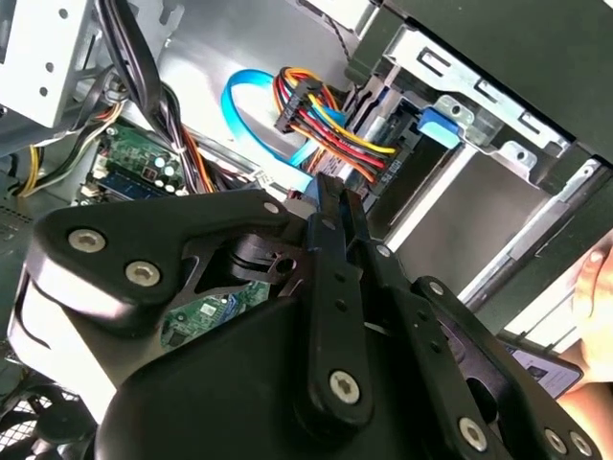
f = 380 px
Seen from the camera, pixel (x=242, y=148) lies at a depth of 32.2 centimetres.
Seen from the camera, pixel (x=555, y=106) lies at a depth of 13.6 centimetres.
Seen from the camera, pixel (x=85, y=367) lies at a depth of 6.6 centimetres.
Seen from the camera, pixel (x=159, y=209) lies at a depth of 8.7 centimetres.
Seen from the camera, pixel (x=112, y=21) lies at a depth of 16.5 centimetres.
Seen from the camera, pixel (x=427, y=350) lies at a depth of 8.1 centimetres.
